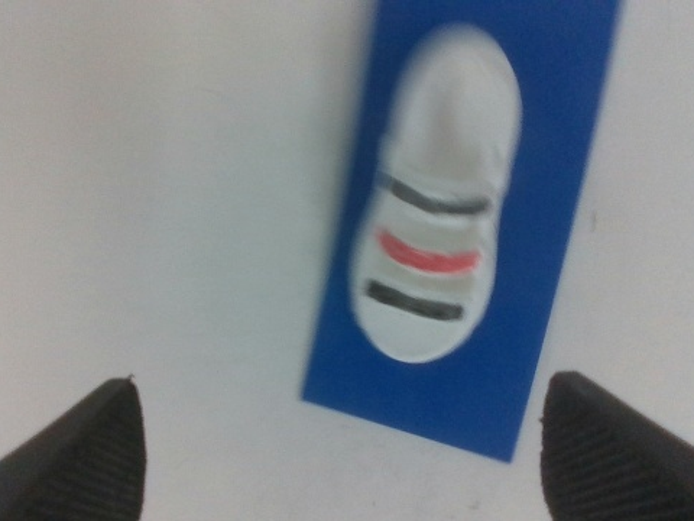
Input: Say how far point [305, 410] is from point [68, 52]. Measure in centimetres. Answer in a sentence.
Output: The straight-line distance between point [305, 410] and point [68, 52] is 19.4 cm.
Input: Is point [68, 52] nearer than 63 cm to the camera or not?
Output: Yes.
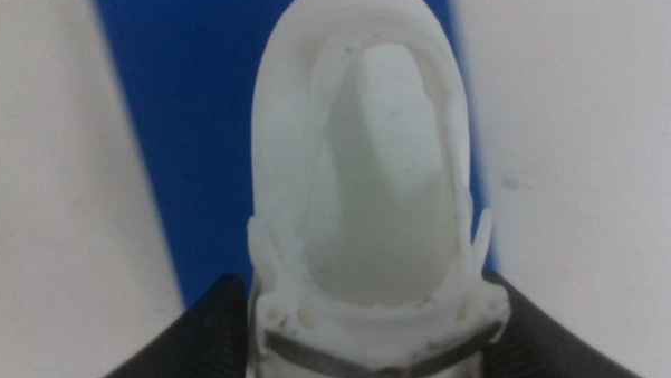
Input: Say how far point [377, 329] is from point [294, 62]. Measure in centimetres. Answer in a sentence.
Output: The straight-line distance between point [377, 329] and point [294, 62] is 7.1 cm.
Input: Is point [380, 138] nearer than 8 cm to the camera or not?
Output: No.
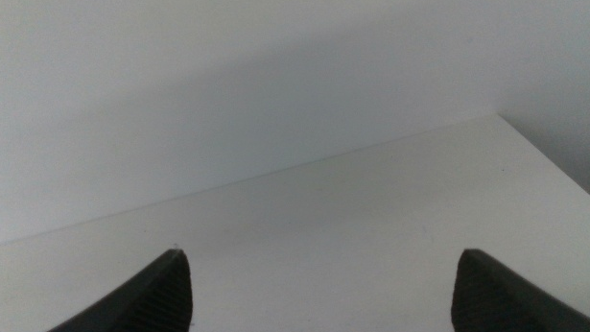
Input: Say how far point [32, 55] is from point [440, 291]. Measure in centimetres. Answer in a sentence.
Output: The straight-line distance between point [32, 55] and point [440, 291] is 57.8 cm.
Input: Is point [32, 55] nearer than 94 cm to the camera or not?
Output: Yes.
